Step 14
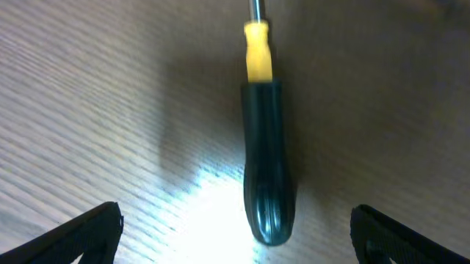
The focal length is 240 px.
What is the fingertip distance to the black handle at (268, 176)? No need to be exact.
2 cm
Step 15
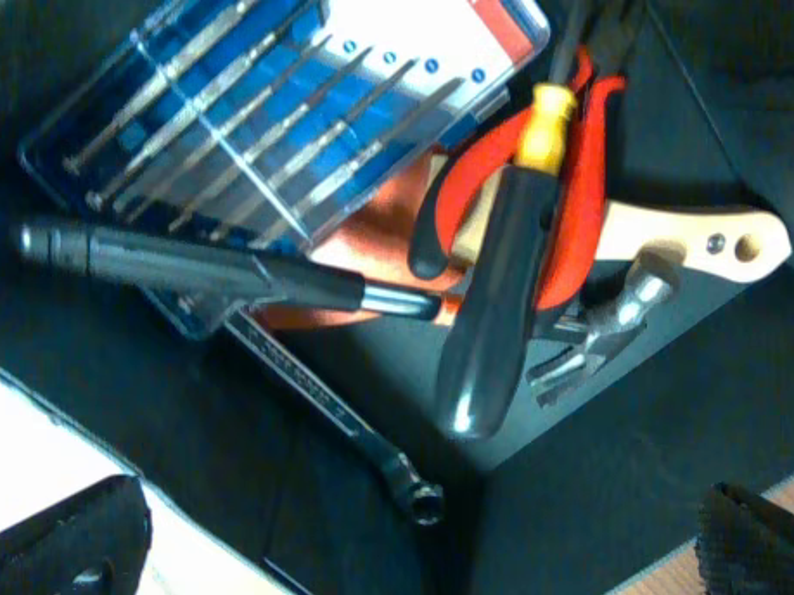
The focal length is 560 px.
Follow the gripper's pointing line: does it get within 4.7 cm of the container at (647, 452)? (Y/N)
N
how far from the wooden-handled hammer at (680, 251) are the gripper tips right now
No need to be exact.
13 cm
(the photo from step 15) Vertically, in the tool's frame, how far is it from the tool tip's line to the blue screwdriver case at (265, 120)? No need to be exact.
5 cm up
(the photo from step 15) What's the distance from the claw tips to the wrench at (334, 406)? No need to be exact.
11 cm
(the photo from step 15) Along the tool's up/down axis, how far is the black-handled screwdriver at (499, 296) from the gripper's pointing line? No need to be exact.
1 cm up
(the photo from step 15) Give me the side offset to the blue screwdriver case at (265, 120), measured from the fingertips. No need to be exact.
4 cm to the left
